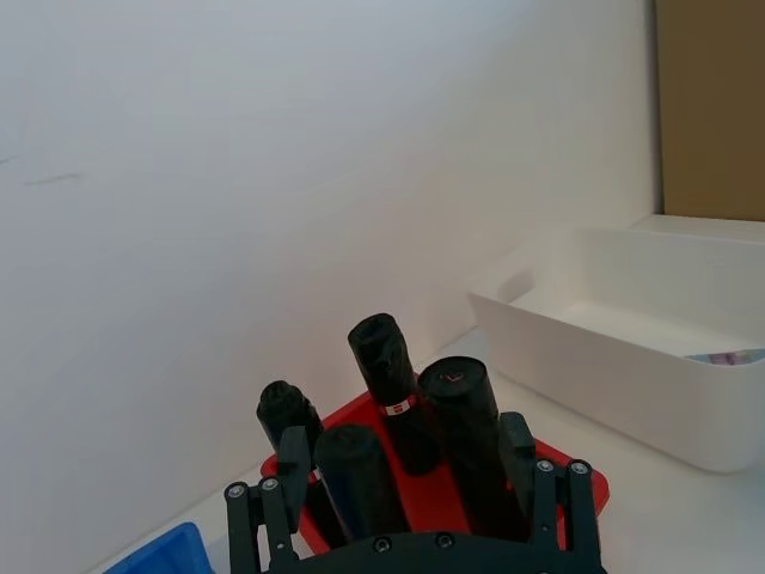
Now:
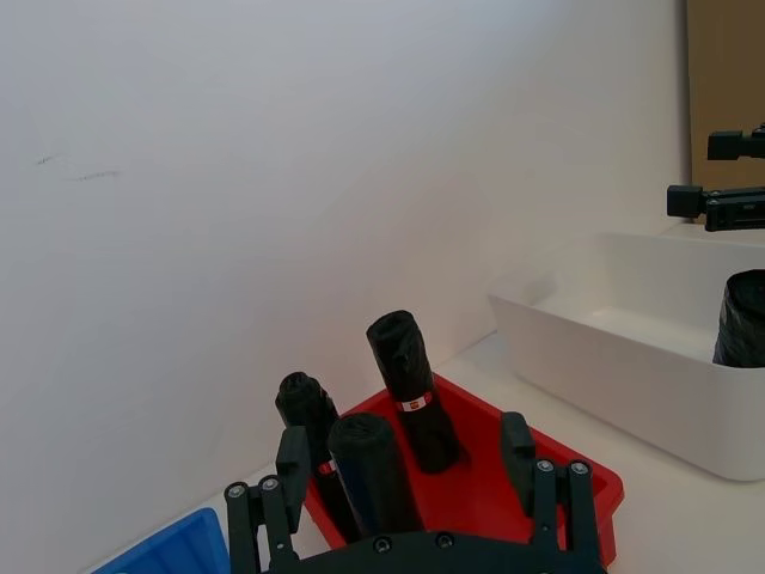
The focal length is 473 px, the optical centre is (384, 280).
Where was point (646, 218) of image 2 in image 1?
[619, 208]
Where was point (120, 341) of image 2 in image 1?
[89, 352]
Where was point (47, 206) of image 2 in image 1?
[3, 213]
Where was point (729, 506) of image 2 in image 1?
[708, 497]
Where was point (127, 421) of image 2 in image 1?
[99, 435]
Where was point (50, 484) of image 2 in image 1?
[17, 506]
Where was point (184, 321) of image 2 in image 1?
[157, 328]
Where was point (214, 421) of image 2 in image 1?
[192, 430]
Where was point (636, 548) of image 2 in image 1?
[621, 543]
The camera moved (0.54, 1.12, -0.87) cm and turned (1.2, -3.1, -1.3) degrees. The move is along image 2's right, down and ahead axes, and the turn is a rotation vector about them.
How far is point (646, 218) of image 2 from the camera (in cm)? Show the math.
Match in image 1: (619, 208)
Lens distortion: small
With the camera's turn undone = (619, 208) rotated by (-1.2, 3.1, 1.3) degrees = (653, 222)
Disparity in x = 653 − 646 = 7 px, too small to triangulate
Estimated depth ≈ 79.9 cm
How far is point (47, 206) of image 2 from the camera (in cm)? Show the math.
Match in image 1: (3, 213)
Lens distortion: small
With the camera's turn undone = (3, 213) rotated by (-1.2, 3.1, 1.3) degrees = (46, 218)
Disparity in y = 218 − 206 = 12 px
Pixels from centre = 218 − 280 = -62 px
Depth = (focal length × move down − pixels from centre × move ahead) ÷ disparity = (473 × 1.12 − (-62) × (-0.87)) ÷ 12 = (529.76 − 53.94) ÷ 12 = 475.82 ÷ 12 = 39.7 cm
